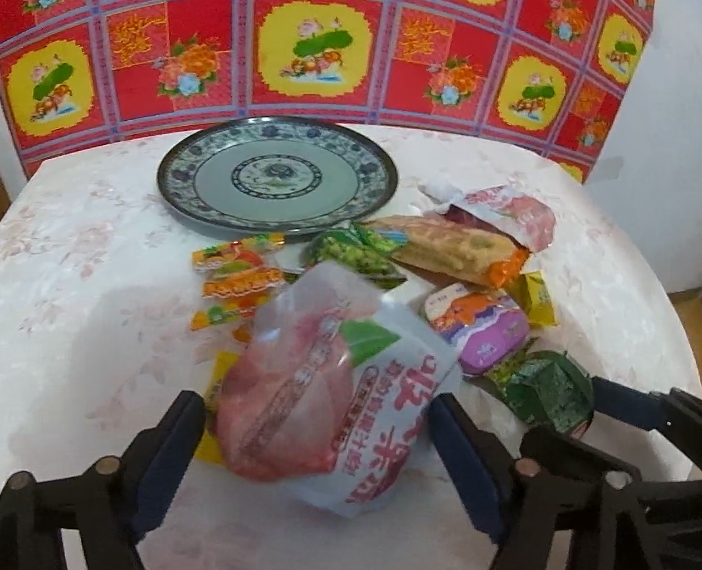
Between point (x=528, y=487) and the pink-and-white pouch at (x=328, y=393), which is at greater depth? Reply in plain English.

The pink-and-white pouch at (x=328, y=393), it's more distant.

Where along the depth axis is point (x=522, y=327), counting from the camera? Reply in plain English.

16.8 cm.

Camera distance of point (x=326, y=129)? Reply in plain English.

It's about 28.9 cm away.

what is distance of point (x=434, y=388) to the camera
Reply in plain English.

The camera is 10.8 cm from point (x=434, y=388).

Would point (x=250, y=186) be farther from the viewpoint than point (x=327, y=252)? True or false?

True.

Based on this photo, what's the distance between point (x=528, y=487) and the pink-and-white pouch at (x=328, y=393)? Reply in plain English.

Roughly 6.0 cm in a straight line.

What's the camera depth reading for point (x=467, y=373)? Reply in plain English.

Looks like 15.2 cm.

